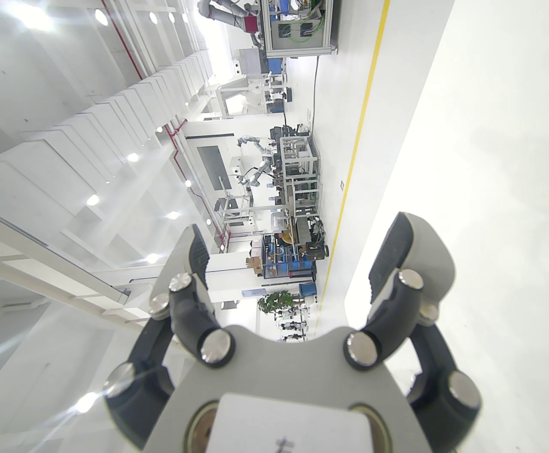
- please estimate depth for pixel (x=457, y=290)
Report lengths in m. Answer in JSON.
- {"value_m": 0.262}
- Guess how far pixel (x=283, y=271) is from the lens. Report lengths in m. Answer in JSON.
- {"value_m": 5.708}
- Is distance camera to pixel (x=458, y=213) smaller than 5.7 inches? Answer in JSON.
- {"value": false}
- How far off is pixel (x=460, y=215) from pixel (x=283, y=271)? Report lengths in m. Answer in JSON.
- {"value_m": 5.755}
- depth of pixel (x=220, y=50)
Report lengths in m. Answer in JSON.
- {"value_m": 6.014}
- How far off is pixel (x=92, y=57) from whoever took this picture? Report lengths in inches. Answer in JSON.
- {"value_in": 151.6}
